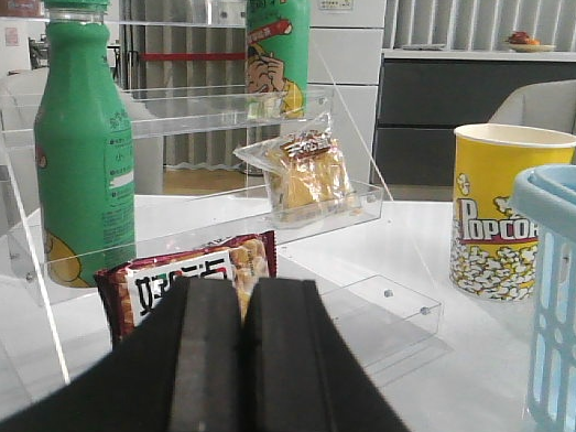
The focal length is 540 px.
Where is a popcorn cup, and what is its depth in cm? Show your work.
Position in the image: (495, 240)
Opposite edges: (502, 300), (518, 126)
Span in the image = √((518 - 502)² + (300 - 126)²) = 175 px
Real span ≈ 19.6 cm
Depth = focal length × real span / span in the image = 540 × 19.6 / 175 = 60.5 cm
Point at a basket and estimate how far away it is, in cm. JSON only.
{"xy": [556, 195], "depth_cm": 32.9}
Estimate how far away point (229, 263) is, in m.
0.395
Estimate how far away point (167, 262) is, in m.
0.370
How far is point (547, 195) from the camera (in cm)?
32.5
